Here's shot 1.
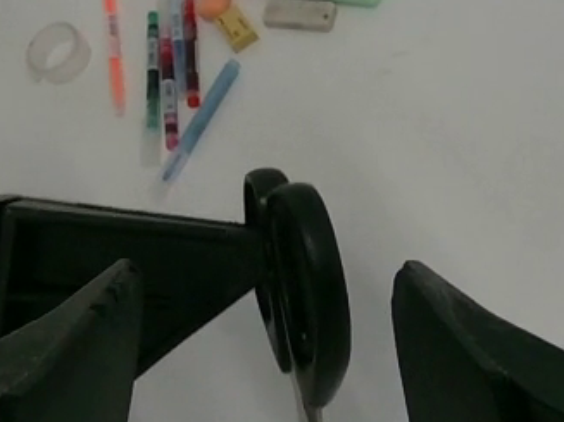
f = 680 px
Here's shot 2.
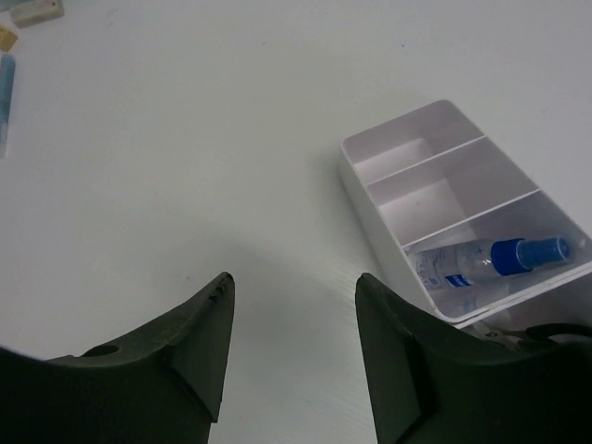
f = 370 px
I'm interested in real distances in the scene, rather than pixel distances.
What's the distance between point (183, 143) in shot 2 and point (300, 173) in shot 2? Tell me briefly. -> Just about 12.4 centimeters.
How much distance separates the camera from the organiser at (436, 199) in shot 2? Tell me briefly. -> Approximately 33.3 centimeters.
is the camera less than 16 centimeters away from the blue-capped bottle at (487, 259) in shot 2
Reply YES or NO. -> NO
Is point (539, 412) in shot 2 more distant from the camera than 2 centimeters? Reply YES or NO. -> YES
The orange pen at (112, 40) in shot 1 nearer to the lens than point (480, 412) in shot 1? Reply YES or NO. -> NO
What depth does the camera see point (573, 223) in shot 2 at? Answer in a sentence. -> It's about 20.4 centimeters away.
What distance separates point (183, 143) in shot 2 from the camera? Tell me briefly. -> Roughly 37.2 centimeters.
